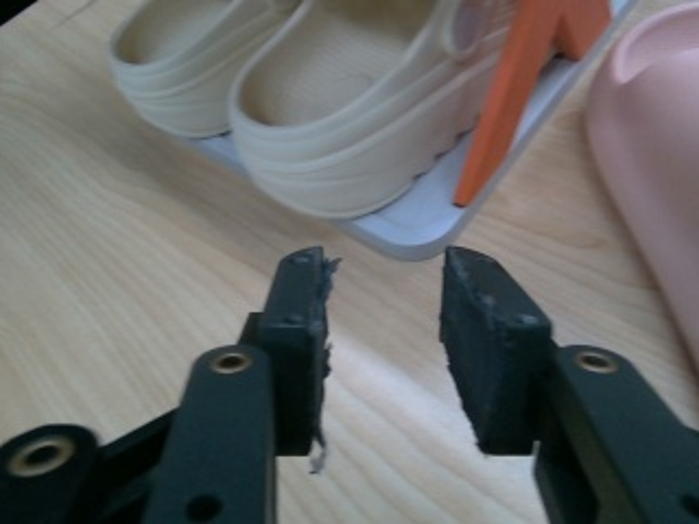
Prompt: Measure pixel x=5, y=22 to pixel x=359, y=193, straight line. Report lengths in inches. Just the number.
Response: 18.7

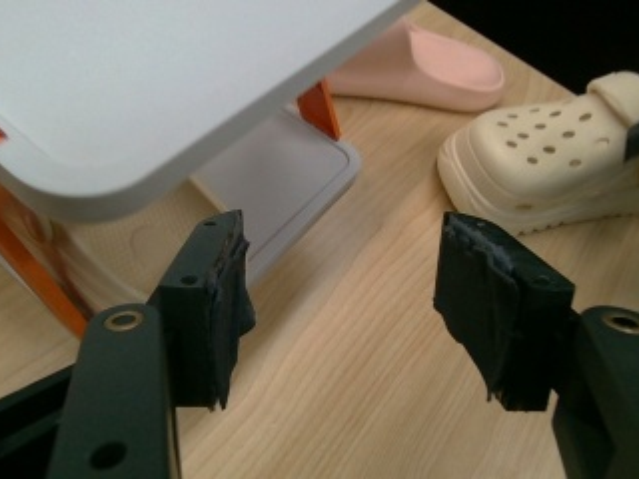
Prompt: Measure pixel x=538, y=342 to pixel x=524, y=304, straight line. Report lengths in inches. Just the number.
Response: 0.3

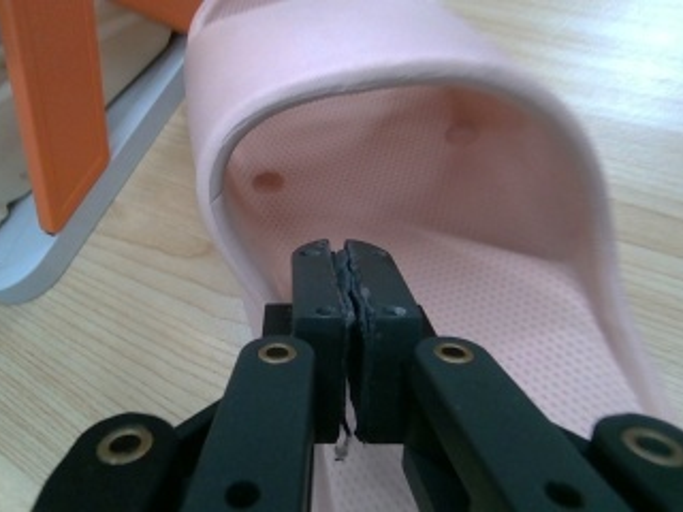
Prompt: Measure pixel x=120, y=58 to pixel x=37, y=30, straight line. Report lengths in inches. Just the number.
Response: 2.2

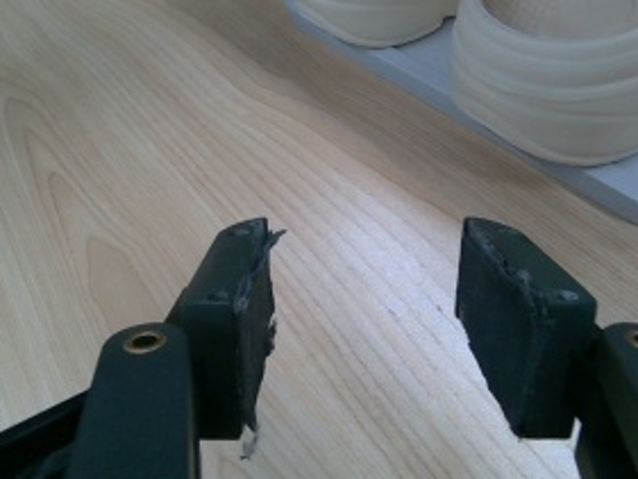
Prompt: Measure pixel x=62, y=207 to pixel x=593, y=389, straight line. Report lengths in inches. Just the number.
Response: 10.2

